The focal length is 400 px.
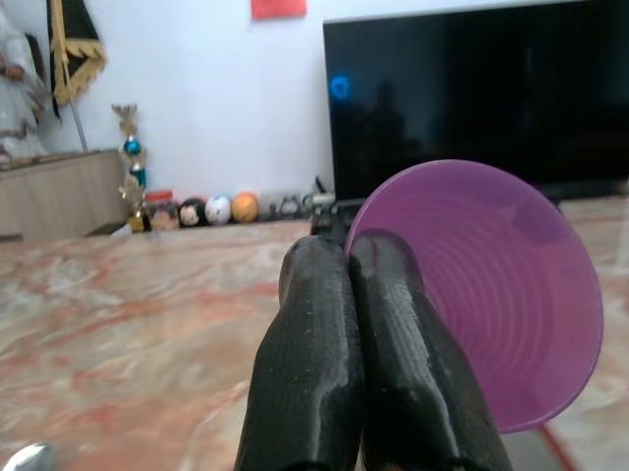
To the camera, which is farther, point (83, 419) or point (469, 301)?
point (83, 419)

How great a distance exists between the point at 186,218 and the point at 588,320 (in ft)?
5.056

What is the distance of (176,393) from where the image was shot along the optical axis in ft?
1.212

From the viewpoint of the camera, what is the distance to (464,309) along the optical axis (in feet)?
0.475

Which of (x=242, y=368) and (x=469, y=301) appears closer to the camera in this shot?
(x=469, y=301)

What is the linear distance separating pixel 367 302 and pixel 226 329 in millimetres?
432

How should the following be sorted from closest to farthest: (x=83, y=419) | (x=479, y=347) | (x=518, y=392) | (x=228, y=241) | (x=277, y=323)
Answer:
(x=277, y=323), (x=518, y=392), (x=479, y=347), (x=83, y=419), (x=228, y=241)

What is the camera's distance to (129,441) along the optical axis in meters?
0.318

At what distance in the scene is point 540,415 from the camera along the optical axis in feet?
0.330

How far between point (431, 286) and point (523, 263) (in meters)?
0.034

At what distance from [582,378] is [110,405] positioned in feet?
1.253

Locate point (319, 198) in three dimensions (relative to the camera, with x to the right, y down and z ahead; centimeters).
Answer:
(1.7, -15.2, 154.7)

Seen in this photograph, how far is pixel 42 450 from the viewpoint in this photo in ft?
0.951

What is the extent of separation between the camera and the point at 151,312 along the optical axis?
0.534 meters

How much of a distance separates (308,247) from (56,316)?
22.90 inches

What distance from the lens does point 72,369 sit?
1.381ft

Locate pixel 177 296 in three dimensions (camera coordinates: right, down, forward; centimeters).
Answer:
(-19.9, 8.5, 57.5)

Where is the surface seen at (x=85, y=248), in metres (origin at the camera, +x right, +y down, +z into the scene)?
(-0.493, 0.022, 0.853)

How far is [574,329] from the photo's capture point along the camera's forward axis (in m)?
0.111

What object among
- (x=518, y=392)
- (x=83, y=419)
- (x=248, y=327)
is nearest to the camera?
(x=518, y=392)

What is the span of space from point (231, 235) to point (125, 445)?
1.892 ft

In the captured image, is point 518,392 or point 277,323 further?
point 518,392

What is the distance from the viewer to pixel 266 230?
0.874m
